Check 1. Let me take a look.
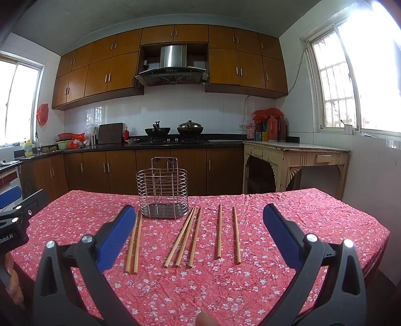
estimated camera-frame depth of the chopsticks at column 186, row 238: 0.32 m
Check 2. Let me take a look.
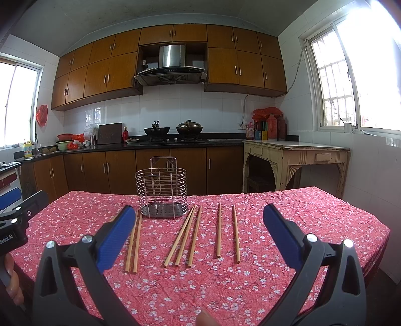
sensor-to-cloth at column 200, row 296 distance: 0.17 m
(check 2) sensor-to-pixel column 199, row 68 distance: 1.50 m
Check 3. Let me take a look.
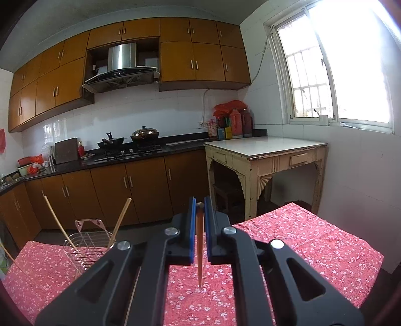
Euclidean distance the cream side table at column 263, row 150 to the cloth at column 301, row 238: 0.51 m
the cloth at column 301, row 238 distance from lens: 0.35 m
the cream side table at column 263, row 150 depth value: 0.77 m
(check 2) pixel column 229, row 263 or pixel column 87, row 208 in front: Pixel column 229, row 263
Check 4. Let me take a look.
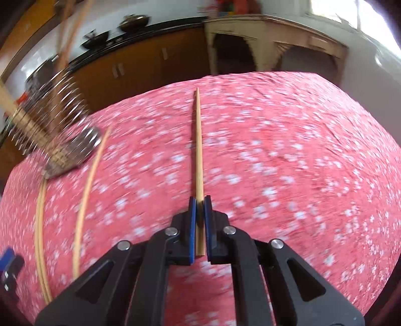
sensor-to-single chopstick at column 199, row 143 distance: 0.17 m
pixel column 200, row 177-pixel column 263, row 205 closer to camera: Pixel column 263, row 205
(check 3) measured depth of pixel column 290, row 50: 1.11 m
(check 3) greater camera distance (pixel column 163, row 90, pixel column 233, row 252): Pixel column 163, row 90
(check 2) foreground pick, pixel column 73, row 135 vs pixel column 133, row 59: Pixel column 133, row 59
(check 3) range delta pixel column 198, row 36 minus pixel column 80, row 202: 0.19 m
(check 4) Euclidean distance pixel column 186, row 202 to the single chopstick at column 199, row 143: 0.07 m
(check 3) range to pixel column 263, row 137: 1.47 m
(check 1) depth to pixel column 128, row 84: 1.54 m
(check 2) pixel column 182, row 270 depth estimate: 0.23 m
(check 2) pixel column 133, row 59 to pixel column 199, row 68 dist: 0.85 m
